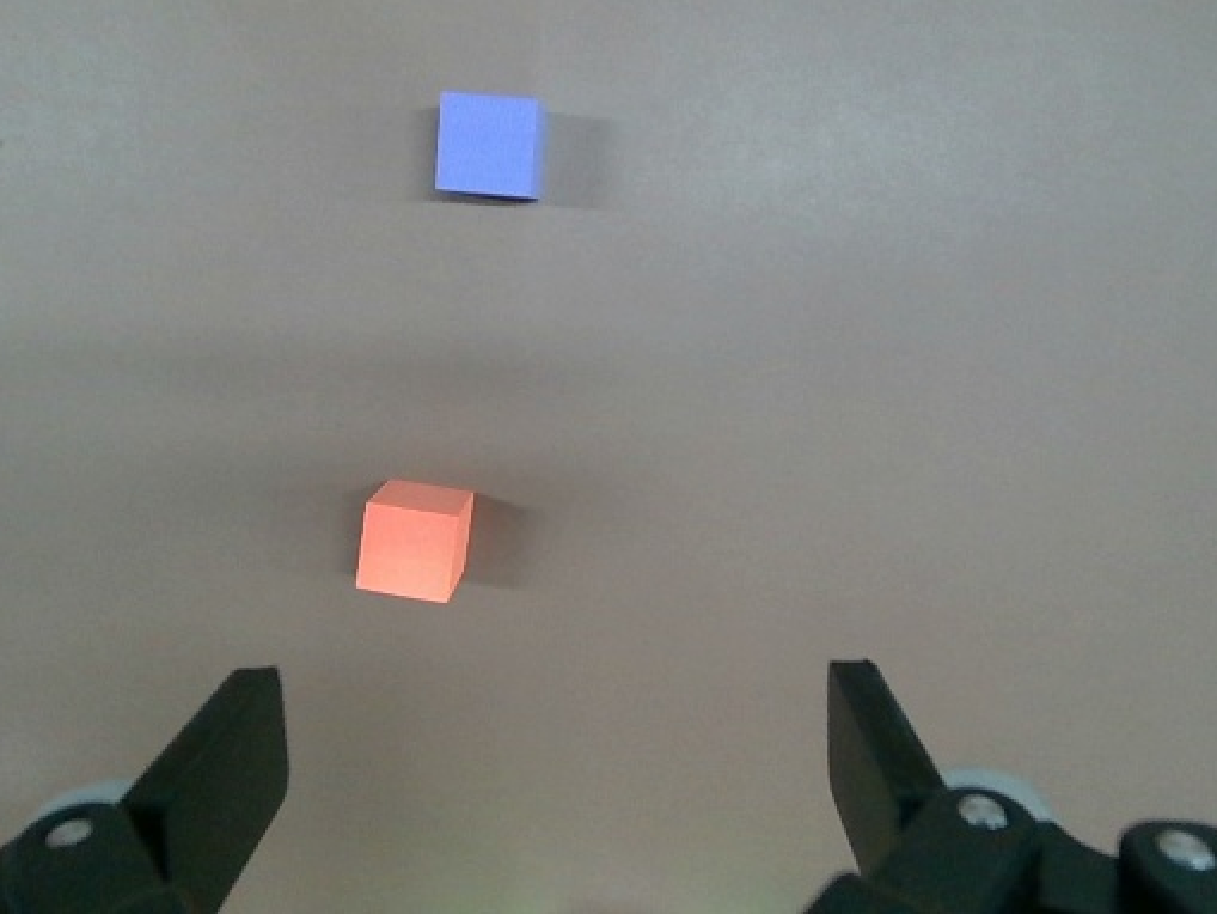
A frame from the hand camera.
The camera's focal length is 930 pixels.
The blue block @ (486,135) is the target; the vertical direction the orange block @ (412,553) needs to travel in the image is up.
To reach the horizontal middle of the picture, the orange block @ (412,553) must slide right.
